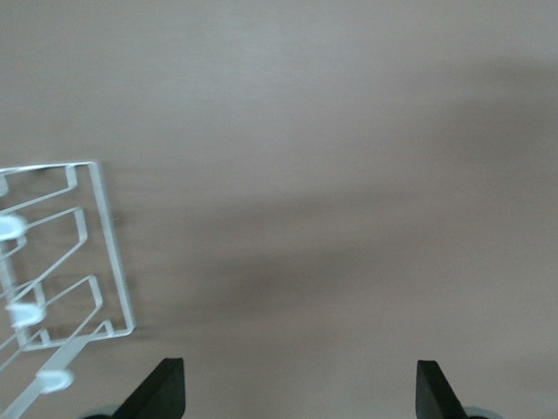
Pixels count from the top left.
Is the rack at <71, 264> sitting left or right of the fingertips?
Left
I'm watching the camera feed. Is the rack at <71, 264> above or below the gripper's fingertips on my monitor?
Above
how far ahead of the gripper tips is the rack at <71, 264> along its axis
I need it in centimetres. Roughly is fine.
32 centimetres
